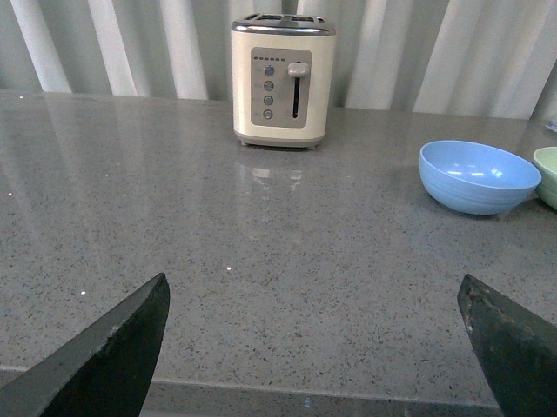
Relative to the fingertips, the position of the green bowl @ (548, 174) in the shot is higher.
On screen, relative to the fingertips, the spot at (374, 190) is higher.
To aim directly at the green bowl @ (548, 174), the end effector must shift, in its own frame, down.
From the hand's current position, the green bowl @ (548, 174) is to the right.
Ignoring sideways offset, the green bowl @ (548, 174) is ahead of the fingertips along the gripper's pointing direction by 0.302 metres.
